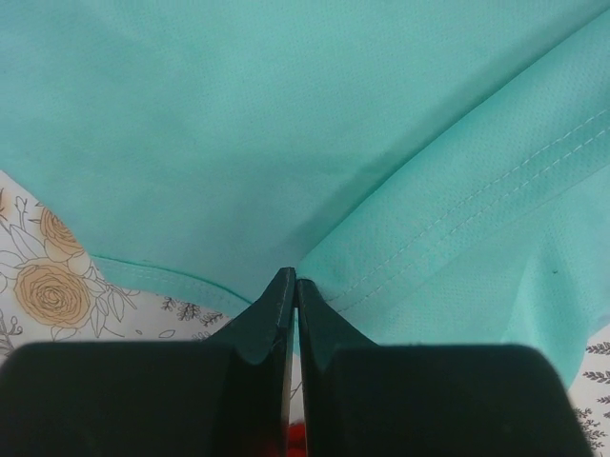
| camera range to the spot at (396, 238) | 150 mm |
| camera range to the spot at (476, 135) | 147 mm |
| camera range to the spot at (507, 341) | 183 mm |
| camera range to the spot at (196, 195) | 168 mm |
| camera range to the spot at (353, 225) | 155 mm |
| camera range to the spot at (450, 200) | 148 mm |
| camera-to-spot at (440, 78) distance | 149 mm |
